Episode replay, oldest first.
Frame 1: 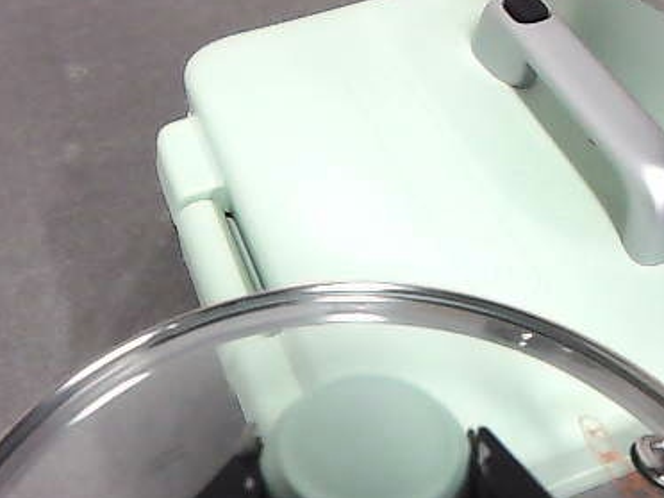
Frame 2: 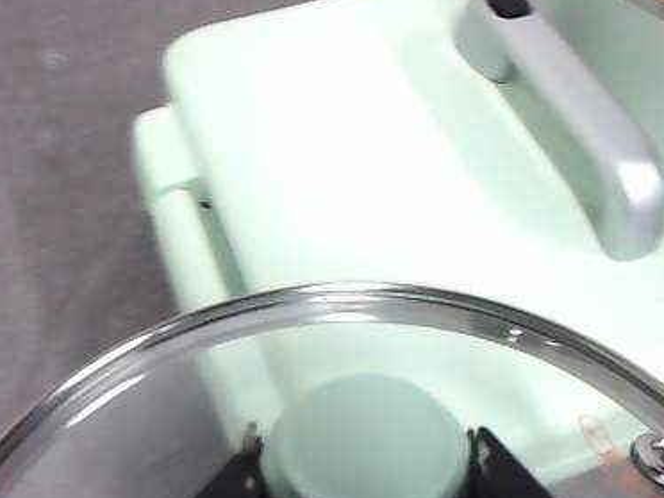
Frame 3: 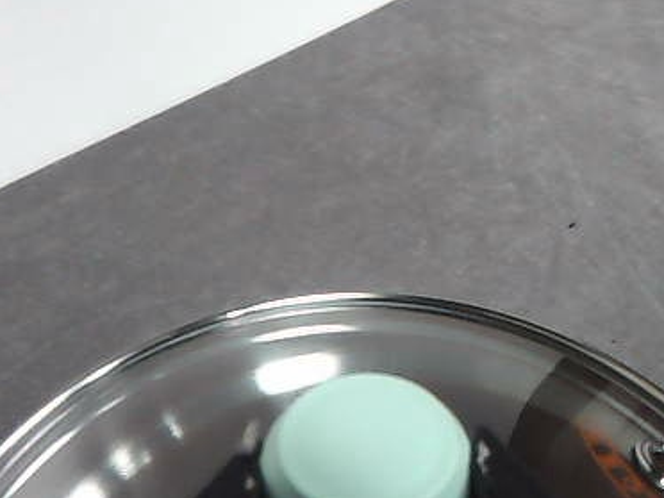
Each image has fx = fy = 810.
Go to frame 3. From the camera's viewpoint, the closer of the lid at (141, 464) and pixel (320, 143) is the lid at (141, 464).
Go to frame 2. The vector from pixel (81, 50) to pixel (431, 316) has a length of four hundred twenty-two millimetres.
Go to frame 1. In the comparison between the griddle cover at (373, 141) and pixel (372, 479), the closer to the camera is pixel (372, 479).
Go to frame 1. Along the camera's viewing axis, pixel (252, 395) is one hundred sixty-seven millimetres out.
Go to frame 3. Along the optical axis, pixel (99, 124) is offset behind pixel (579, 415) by three hundred eighty-nine millimetres.
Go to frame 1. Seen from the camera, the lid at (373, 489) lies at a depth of ninety-nine millimetres.
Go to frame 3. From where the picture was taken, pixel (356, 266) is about four hundred thirty-six millimetres away.
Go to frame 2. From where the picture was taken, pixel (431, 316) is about one hundred seventy-six millimetres away.
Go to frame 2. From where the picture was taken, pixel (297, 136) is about three hundred fifty-seven millimetres away.
